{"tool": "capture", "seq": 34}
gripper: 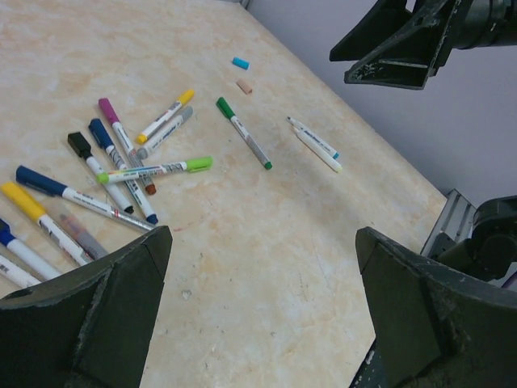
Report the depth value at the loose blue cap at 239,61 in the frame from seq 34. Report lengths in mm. around 595 millimetres
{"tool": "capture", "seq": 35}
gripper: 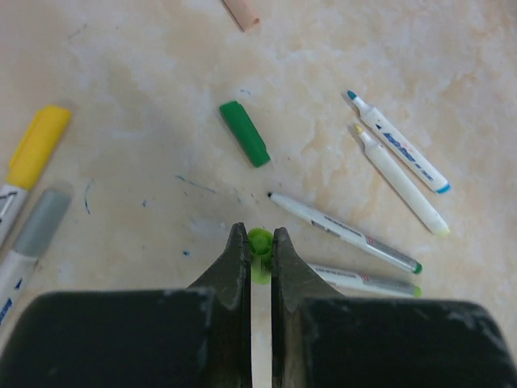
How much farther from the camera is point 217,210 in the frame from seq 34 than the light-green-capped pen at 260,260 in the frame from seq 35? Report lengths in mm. 236 millimetres
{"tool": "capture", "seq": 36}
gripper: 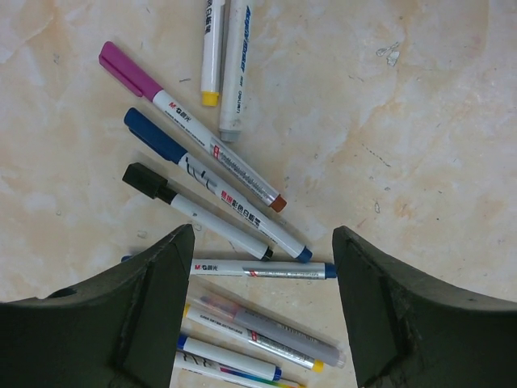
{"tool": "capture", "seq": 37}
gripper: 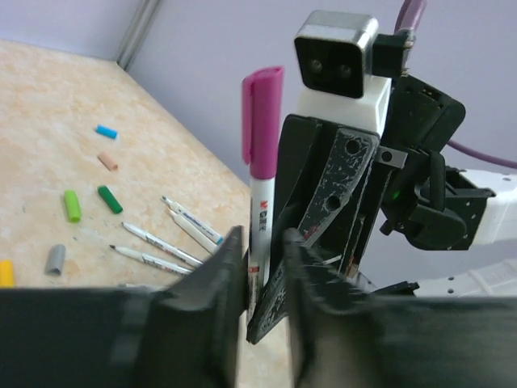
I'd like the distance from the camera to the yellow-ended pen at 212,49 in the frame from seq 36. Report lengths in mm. around 173 millimetres
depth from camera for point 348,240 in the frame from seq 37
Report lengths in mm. around 194 millimetres
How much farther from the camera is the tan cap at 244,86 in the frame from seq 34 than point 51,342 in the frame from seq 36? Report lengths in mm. 501 millimetres
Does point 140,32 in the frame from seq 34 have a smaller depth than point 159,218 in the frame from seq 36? no
